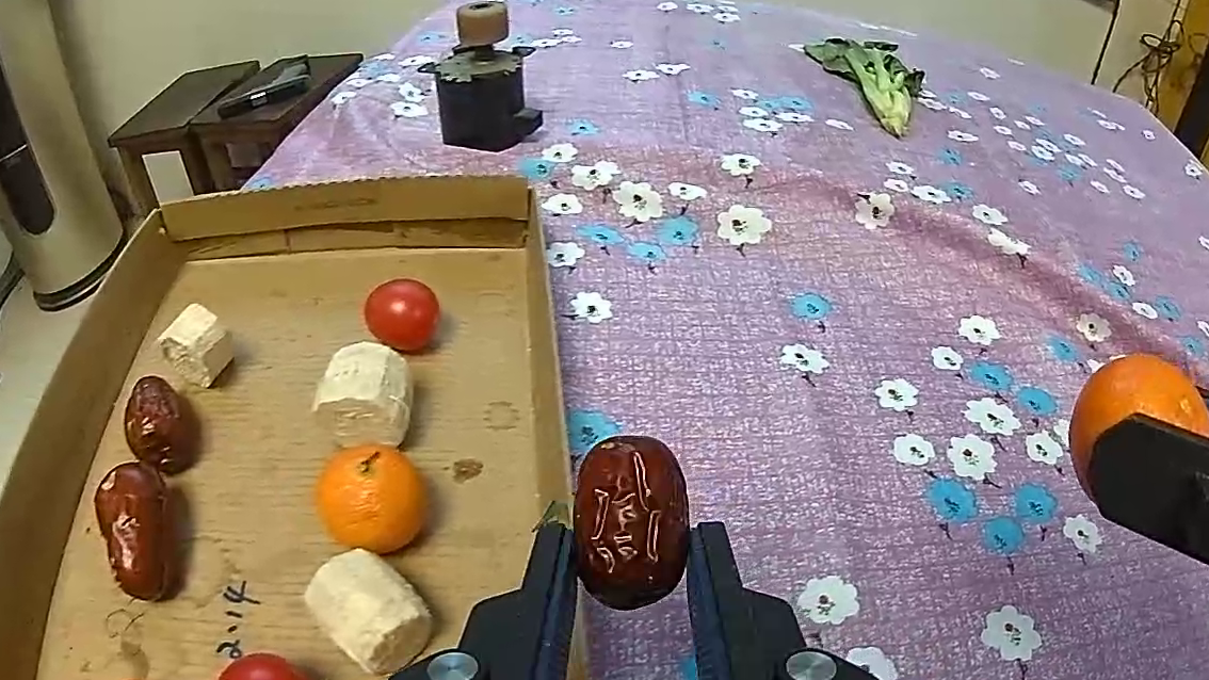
the wrinkled red date width = 2.1 cm
farther item, the wrinkled red date vs the purple flowered cloth = the purple flowered cloth
viewer distance to the small wooden stool = 110.4 cm
the leafy green vegetable z distance from camera = 49.9 cm
the wrinkled red date maximum length = 3.2 cm
